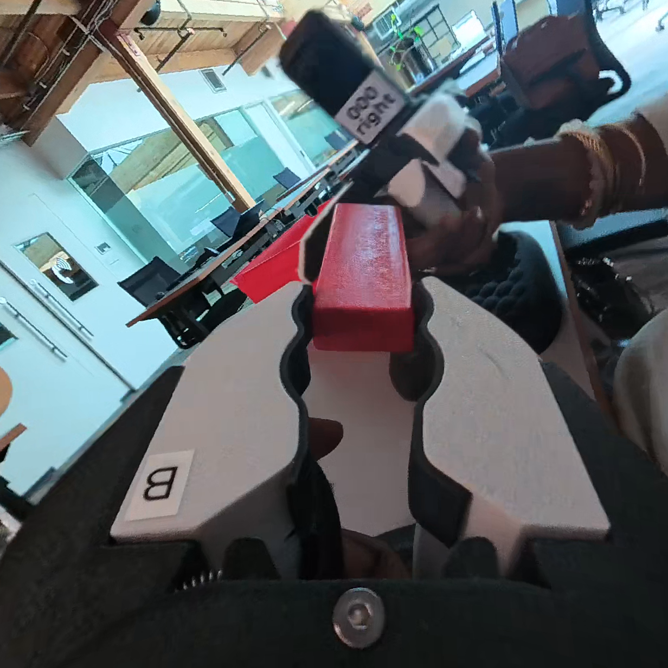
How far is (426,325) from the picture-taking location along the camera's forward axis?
103 millimetres

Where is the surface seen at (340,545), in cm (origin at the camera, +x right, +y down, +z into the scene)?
(0.4, 8.4, 17.9)

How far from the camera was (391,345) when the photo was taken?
0.128m

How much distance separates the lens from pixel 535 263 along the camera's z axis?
0.299 meters

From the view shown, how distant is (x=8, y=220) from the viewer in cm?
491.2

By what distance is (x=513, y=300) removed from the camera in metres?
0.271

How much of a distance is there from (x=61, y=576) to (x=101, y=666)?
0.017 meters

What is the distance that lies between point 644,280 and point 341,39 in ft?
4.718

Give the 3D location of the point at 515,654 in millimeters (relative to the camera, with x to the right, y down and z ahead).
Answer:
(20, 34, 47)

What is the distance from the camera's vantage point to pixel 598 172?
0.960 ft

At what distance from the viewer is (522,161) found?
304 millimetres

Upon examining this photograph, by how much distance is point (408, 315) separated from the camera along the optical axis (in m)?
0.121

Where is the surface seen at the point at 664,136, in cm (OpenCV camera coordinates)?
(22.5, -13.4, 27.2)

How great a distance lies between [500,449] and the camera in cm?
7.3
